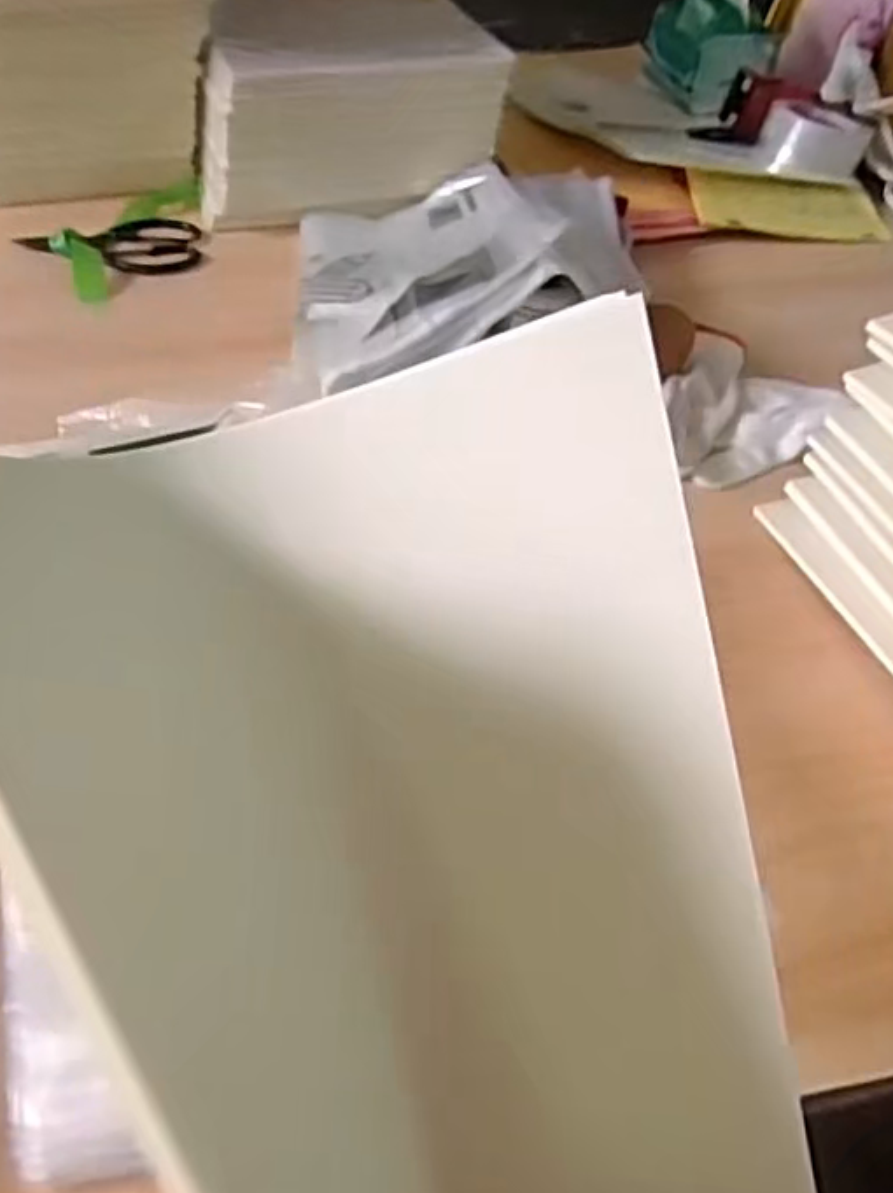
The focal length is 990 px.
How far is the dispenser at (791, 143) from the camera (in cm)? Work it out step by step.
Opposite edges: (687, 135), (890, 127)
True span ~ 21.8 cm
Apparent span = sqrt((890 - 687)**2 + (135 - 127)**2) = 203 px
Depth = focal length * true span / apparent span = 990 * 21.8 / 203 = 106.3 cm
